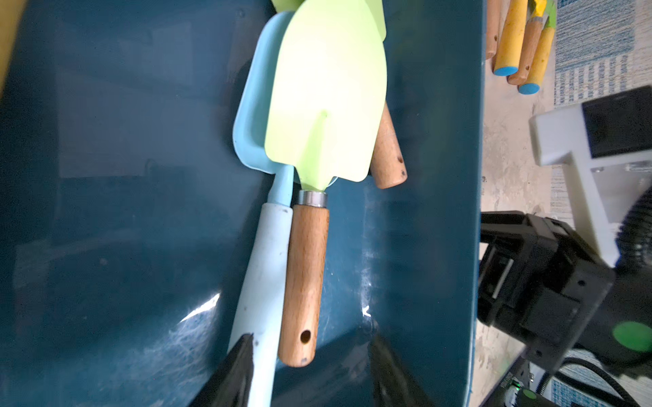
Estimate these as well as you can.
remaining TCP advance to the wooden handle at (309, 233) - 1.7 inches
Fingers up or down in cam image for the wooden handle at (309, 233) - up
the yellow handle at (508, 55) L/R of the jaws - right
remaining TCP advance to the yellow handle at (508, 55) - 10.9 inches
